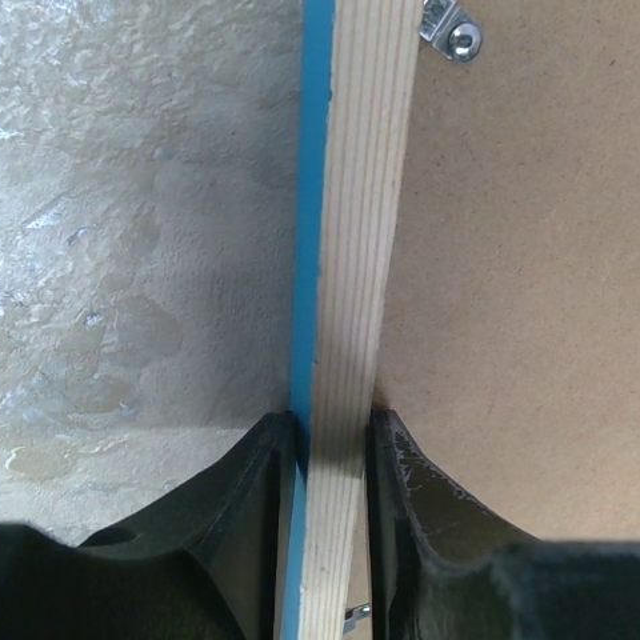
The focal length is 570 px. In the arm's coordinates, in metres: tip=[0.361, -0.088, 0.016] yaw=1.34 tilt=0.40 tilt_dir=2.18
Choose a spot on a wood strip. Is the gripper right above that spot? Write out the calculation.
Wood strip: pixel (343, 407)
Going straight down, the gripper lands at: (331, 422)
Error right in the picture ≈ 0.000 m
Error up in the picture ≈ 0.012 m
Picture right, in the arm's axes = (cos(yaw), sin(yaw)) = (cos(1.34), sin(1.34)) = (0.229, 0.973)
Picture up, in the arm's axes = (-sin(yaw), cos(yaw)) = (-0.973, 0.229)
Move = error right · picture right + error up · picture up = 0.000 · (0.229, 0.973) + 0.012 · (-0.973, 0.229) = (-0.012, 0.003) m
New position = tip + move = (0.361, -0.088) + (-0.012, 0.003) = (0.349, -0.085) m
Length of the move = √((-0.012)² + 0.003²) = 0.012 m
Lined up (within 0.02 m)? 0.012 < 0.02, so yes
